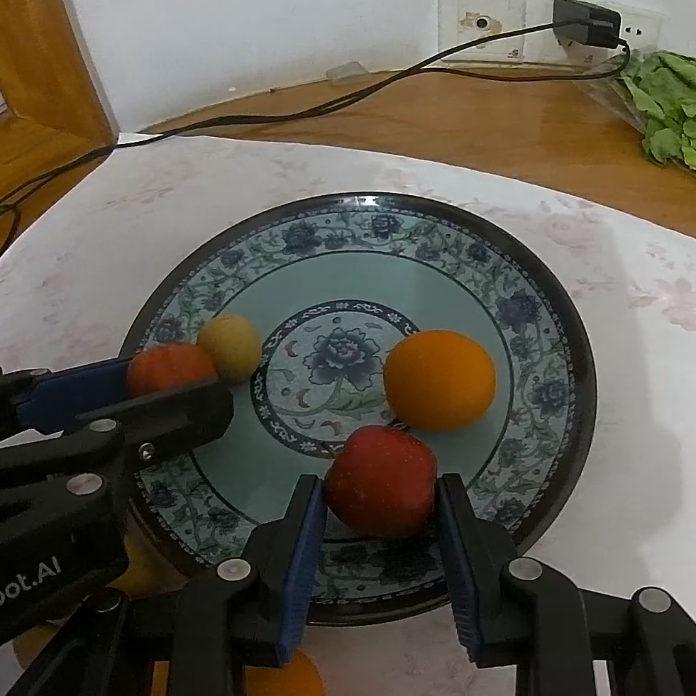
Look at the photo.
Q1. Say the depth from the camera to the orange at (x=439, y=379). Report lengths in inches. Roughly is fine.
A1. 5 in

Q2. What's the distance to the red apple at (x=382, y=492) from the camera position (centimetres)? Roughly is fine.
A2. 11 cm

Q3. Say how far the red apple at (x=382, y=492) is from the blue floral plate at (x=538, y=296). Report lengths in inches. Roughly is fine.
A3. 4 in

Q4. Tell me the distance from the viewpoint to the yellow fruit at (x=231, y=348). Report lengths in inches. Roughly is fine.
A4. 6 in

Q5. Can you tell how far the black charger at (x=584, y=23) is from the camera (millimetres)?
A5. 259 mm

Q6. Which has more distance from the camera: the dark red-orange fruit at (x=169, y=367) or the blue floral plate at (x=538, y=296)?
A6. The blue floral plate

